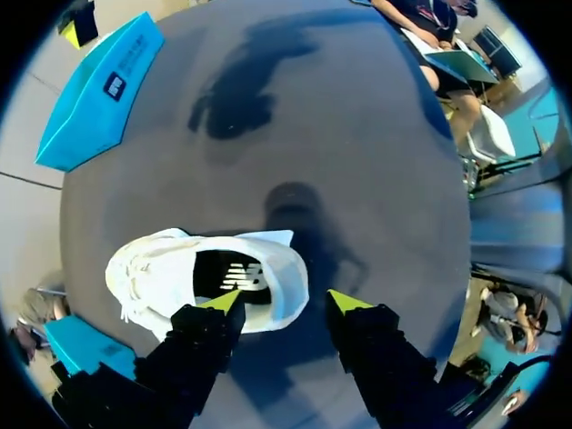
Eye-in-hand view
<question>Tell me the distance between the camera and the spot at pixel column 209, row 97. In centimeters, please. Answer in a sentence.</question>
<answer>The spot at pixel column 209, row 97 sits about 25.4 cm away.</answer>
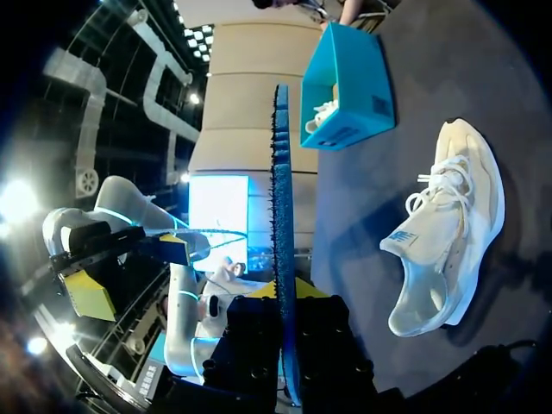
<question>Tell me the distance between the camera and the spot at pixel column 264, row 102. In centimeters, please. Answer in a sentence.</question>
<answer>The spot at pixel column 264, row 102 sits about 198.6 cm away.</answer>
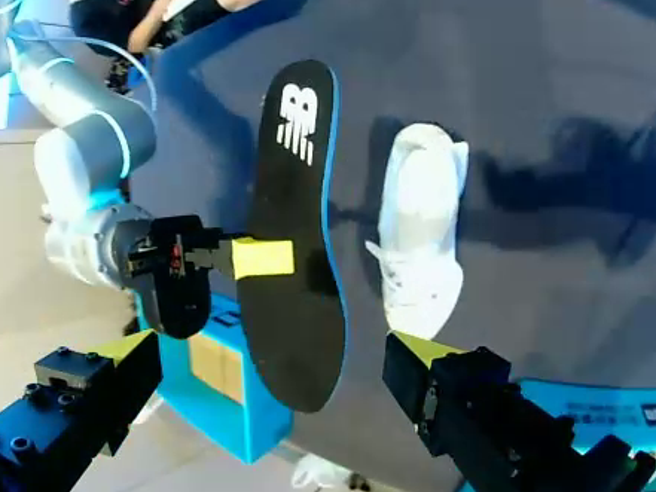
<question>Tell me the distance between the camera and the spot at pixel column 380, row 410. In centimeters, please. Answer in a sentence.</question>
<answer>The spot at pixel column 380, row 410 sits about 51.2 cm away.</answer>
